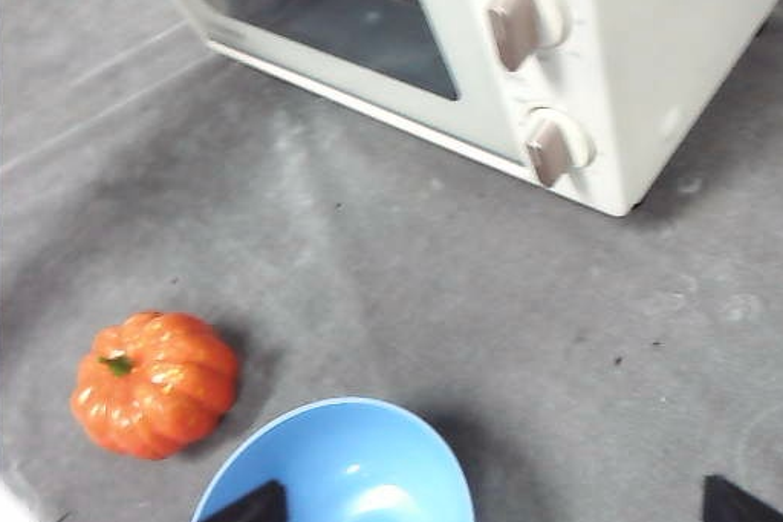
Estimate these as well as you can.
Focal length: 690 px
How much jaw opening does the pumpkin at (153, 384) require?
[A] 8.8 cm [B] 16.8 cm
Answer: [A]
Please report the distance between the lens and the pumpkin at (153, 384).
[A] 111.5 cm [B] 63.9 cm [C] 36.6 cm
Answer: [C]
